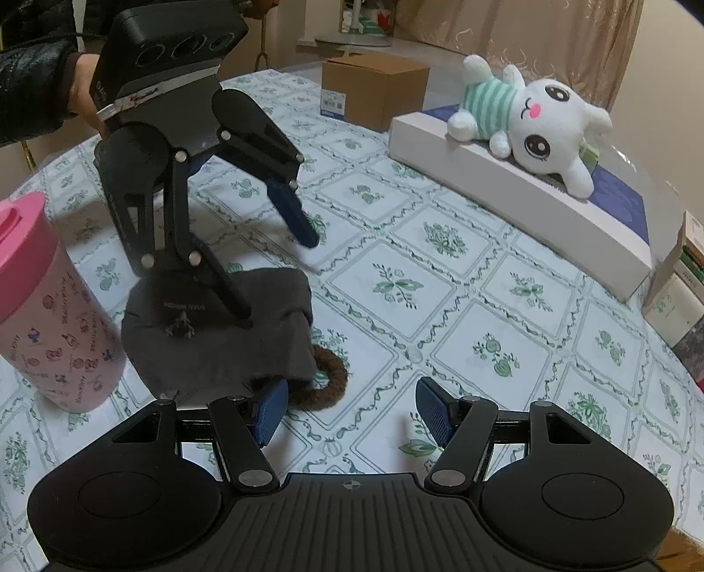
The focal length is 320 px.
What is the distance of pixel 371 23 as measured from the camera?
1.434m

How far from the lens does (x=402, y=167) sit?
15.59 inches

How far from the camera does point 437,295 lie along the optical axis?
265 mm

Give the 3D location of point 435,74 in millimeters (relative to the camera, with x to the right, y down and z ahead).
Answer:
(264, -716, 818)

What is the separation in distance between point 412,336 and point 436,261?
0.284 ft

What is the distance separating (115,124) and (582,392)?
385 mm

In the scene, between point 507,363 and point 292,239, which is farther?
point 292,239

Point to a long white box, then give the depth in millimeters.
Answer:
(506, 194), 324 millimeters

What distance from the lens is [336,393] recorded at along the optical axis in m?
0.208

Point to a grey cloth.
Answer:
[211,348]

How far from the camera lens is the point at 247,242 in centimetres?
28.9

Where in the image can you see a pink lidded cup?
(44, 308)

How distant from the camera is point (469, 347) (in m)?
0.236

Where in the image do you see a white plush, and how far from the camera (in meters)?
(541, 128), 0.268 meters

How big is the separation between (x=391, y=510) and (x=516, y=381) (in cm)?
20.8

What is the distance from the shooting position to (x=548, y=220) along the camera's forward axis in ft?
0.999

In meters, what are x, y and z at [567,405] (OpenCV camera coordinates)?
(0.167, 0.077, 0.205)

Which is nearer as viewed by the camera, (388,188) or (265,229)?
(265,229)

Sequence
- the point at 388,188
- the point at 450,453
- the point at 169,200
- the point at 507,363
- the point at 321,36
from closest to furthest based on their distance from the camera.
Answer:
the point at 450,453 < the point at 169,200 < the point at 507,363 < the point at 388,188 < the point at 321,36

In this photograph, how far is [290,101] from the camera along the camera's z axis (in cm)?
53.0

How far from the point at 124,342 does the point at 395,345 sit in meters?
0.197

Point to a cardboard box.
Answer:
[374, 88]

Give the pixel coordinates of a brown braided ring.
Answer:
(330,383)
